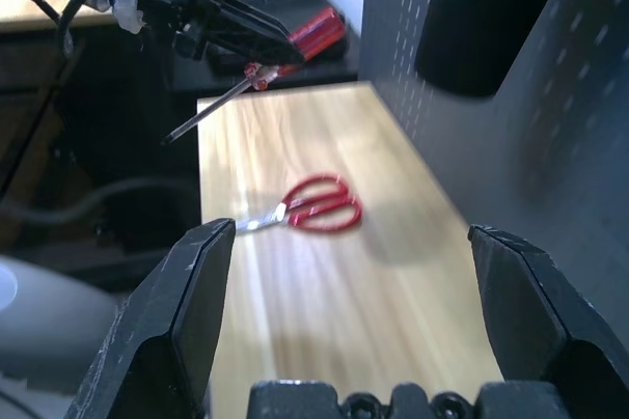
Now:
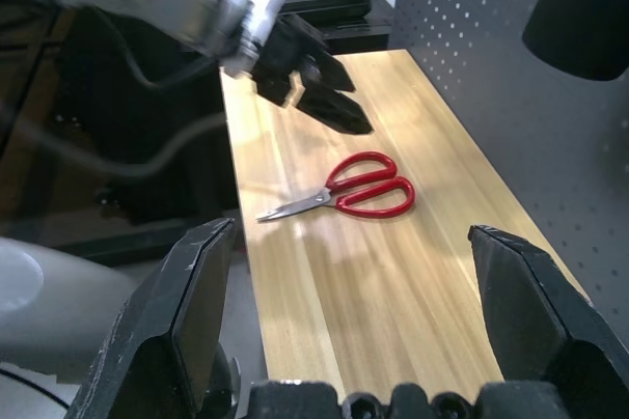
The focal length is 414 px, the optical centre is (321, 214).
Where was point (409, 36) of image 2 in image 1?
[374, 69]
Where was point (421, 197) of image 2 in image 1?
[369, 214]
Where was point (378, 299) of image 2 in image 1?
[319, 306]
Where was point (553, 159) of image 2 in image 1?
[482, 175]
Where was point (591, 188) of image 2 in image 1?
[510, 200]
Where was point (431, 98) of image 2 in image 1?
[388, 125]
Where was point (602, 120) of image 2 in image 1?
[512, 139]
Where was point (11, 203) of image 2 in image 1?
[12, 235]
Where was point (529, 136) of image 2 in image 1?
[464, 156]
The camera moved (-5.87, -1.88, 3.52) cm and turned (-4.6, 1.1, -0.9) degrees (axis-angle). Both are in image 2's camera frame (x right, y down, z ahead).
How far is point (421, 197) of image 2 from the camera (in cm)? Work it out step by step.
Match in image 1: (369, 214)
Lens distortion: small
With the camera's turn undone = (369, 214) rotated by (4.6, -1.1, 0.9) degrees = (361, 181)
Shift in x = 361 − 421 = -60 px
Pixels from centre = 361 − 321 = 40 px
Depth = (focal length × move right − pixels from centre × move ahead) / shift = (414 × (-5.87) − 40 × 3.52) / (-60) = (-2430.18 − 140.8) / (-60) = -2570.98 / (-60) = 42.8 cm
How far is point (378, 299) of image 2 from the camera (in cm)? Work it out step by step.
Match in image 1: (319, 306)
Lens distortion: small
With the camera's turn undone = (319, 306) rotated by (4.6, -1.1, 0.9) degrees = (310, 272)
Shift in x = 310 − 378 = -68 px
Pixels from centre = 310 − 321 = -11 px
Depth = (focal length × move right − pixels from centre × move ahead) / shift = (414 × (-5.87) − (-11) × 3.52) / (-68) = (-2430.18 − (-38.72)) / (-68) = -2391.46 / (-68) = 35.2 cm
